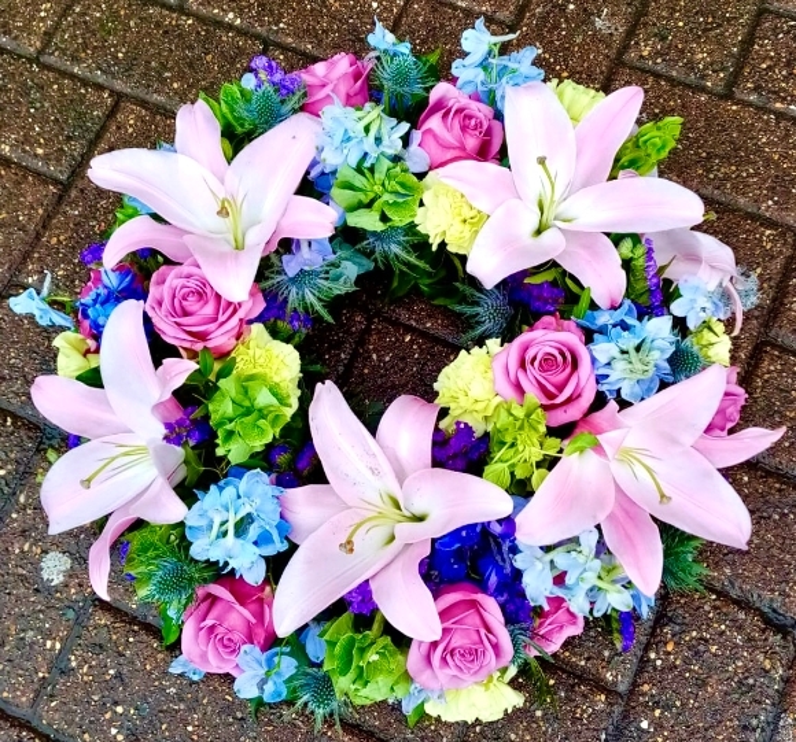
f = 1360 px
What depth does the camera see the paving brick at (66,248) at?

0.988 m

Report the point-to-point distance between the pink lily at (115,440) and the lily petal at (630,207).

0.321 m

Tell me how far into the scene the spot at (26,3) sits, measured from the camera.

1.076 m

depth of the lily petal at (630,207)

0.775 m

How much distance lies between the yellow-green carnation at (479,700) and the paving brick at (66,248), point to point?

0.449 m

